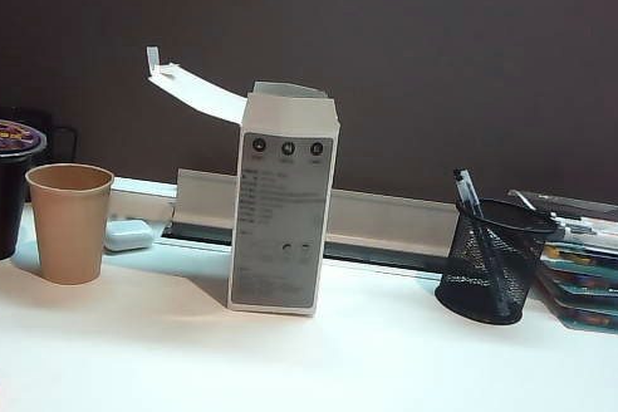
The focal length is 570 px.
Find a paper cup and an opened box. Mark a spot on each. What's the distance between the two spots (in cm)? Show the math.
Paper cup: at (69, 221), depth ≈ 48.6 cm
Opened box: at (279, 200), depth ≈ 46.6 cm
Gap in the image plane ≈ 17.9 cm
Depth gap = 48.6 − 46.6 = 2.0 cm
Total distance = √(gap in the image plane² + depth gap²) = √(17.9² + 2.0²) = 18.0 cm
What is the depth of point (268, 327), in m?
0.487
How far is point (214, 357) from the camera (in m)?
0.438
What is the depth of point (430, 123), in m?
0.695
